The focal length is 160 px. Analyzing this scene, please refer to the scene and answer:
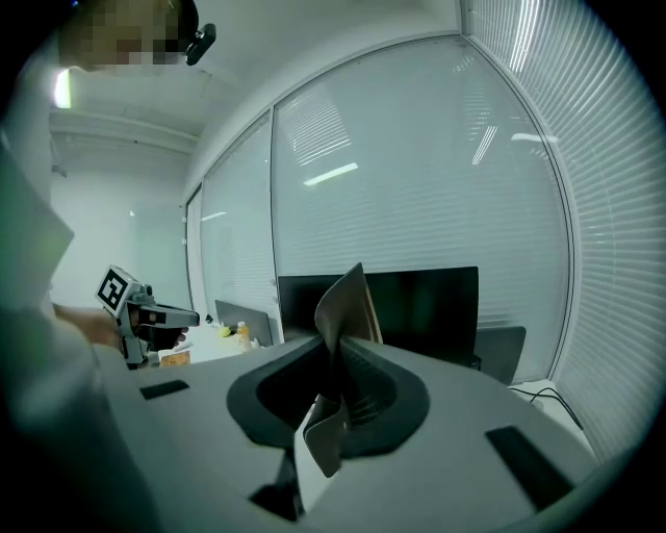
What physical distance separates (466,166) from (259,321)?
1.184m

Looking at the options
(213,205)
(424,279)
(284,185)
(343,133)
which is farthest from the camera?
(213,205)

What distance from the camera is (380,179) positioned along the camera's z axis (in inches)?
20.27

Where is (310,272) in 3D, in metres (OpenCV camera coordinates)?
(-0.101, 0.035, 0.684)

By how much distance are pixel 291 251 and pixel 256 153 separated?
77.6cm

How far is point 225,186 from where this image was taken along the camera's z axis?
3.599 ft

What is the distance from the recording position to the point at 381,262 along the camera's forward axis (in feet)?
1.750

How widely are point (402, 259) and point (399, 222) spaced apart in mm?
126

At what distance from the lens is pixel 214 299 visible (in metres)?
1.255

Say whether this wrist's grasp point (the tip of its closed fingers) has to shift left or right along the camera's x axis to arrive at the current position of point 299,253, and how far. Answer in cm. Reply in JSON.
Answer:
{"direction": "left", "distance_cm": 15.2}

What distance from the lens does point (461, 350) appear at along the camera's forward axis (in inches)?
10.32

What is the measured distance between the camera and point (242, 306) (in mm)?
978

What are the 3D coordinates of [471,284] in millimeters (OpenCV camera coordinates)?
(279, 41, 257)

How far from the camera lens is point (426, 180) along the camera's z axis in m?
0.440

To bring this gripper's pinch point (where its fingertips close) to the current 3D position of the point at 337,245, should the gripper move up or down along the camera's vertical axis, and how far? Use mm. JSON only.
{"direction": "up", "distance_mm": 128}

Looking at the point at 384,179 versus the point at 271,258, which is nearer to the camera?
the point at 384,179

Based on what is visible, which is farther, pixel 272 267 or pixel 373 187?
pixel 272 267

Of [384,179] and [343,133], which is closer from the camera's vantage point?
[384,179]

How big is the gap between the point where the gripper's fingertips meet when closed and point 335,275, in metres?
0.331

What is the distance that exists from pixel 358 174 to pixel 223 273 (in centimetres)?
121.3

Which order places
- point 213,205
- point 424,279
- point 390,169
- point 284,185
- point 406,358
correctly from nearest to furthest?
point 406,358
point 424,279
point 390,169
point 284,185
point 213,205

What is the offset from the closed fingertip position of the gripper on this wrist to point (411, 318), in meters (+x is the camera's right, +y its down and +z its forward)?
(0.183, 0.069, 0.219)

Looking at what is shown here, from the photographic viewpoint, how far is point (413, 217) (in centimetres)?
47.1

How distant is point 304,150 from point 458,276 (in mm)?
821

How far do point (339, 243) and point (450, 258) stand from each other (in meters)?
0.389

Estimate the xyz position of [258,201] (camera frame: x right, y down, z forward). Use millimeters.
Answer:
(-447, -375, 850)

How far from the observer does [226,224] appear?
107.0 cm
